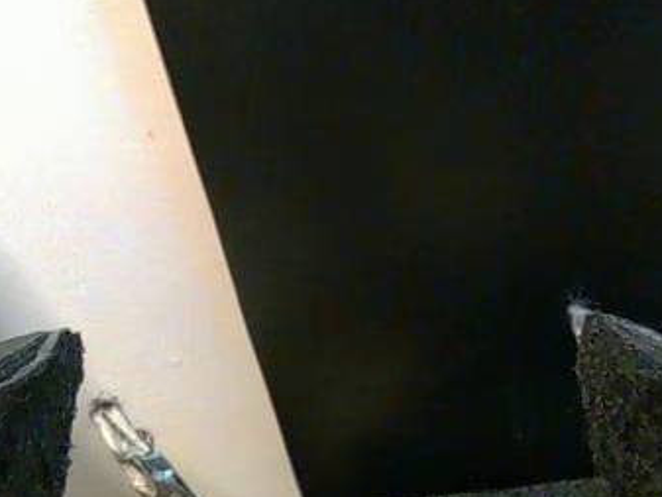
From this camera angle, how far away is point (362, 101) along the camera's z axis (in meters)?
0.27

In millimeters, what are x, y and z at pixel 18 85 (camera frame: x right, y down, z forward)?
(-154, -81, 381)

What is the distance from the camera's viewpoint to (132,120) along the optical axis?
0.41m

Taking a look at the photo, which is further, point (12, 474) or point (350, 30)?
point (350, 30)

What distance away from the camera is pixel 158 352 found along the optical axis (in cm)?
51.2

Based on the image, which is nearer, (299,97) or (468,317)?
(299,97)

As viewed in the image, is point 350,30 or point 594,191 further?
point 594,191

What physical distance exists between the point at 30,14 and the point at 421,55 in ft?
0.66

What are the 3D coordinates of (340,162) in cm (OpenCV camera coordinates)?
(0.3, -3.0, 28.4)

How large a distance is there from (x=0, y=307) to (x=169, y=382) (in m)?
0.12

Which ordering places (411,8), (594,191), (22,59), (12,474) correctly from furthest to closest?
(22,59), (594,191), (411,8), (12,474)

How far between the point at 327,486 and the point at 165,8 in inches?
10.31

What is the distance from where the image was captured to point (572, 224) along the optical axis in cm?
32.1

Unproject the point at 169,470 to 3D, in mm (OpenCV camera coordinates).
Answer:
(-72, 99, 349)

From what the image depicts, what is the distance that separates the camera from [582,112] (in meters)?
0.29

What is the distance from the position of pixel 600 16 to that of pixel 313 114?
9.6 centimetres

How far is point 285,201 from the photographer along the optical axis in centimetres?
29.2

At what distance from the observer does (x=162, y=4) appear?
0.24m

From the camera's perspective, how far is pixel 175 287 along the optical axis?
48.0cm

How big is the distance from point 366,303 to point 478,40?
0.383ft

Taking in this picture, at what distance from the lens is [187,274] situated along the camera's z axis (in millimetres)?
475

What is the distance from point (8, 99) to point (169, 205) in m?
0.10

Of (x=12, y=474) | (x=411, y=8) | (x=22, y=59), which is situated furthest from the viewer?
(x=22, y=59)
